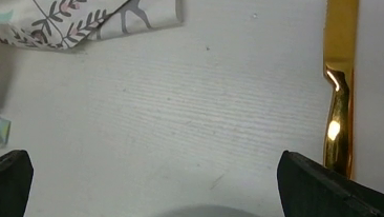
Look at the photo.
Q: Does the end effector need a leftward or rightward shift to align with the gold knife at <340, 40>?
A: right
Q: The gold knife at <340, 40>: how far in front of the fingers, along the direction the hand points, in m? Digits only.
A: 0.121
